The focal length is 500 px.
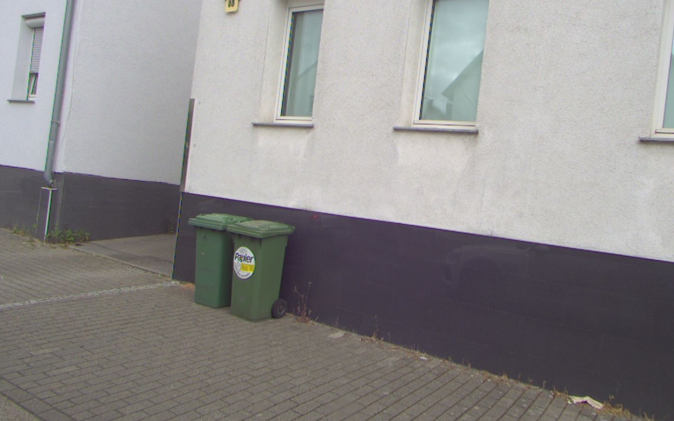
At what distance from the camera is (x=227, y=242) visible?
5.31 metres

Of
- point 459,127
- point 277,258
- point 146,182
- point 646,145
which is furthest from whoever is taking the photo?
point 146,182

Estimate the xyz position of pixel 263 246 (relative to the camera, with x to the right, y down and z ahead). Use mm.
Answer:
(-684, 328, 4904)

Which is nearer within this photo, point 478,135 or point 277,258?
point 478,135

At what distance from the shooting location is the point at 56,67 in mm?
8440

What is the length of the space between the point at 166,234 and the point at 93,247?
5.28 ft

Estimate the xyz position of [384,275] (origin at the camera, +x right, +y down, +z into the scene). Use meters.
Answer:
(0.46, 0.59, 4.72)

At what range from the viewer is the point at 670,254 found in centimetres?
339

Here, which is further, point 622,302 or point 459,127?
point 459,127

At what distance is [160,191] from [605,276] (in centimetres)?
797

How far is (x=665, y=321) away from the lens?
337 cm

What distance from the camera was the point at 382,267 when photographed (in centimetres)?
472

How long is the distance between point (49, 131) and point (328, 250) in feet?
19.0

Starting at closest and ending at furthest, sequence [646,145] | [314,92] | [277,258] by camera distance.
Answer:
[646,145]
[277,258]
[314,92]

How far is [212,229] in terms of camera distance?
17.1 ft

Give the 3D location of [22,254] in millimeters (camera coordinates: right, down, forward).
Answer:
(-4220, 577, 7289)

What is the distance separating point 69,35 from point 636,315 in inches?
334

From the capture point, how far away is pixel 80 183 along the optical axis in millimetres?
8419

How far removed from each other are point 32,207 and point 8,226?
32.0 inches

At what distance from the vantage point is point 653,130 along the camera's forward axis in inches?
141

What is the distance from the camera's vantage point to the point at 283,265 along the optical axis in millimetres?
5174

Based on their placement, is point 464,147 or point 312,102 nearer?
point 464,147

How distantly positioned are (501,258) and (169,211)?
7.26 metres
